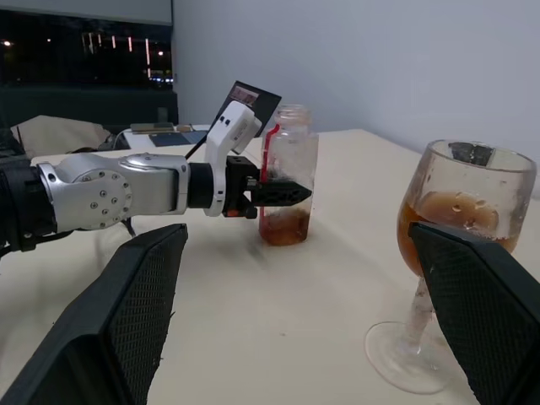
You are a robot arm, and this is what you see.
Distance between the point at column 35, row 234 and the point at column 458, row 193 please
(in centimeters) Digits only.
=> 29.2
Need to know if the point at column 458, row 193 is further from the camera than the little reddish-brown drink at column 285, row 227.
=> No
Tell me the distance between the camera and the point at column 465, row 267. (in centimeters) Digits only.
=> 7.6
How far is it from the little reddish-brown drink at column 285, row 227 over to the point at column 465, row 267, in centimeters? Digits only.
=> 30.3
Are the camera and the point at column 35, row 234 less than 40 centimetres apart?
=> Yes
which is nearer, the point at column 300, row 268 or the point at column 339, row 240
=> point at column 300, row 268
